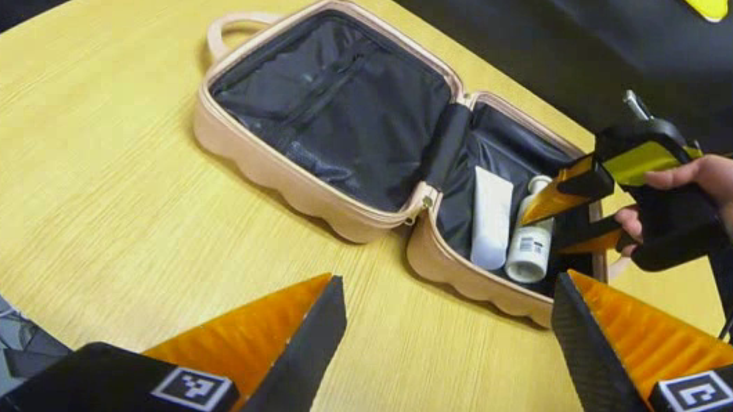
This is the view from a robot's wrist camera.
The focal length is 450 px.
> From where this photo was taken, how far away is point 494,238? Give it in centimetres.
43.0 centimetres
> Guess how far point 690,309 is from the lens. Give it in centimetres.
55.8 centimetres
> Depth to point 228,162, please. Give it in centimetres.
36.6 centimetres
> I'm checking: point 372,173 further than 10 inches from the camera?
Yes
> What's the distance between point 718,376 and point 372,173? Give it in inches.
12.9 inches
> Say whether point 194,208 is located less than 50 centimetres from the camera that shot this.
Yes
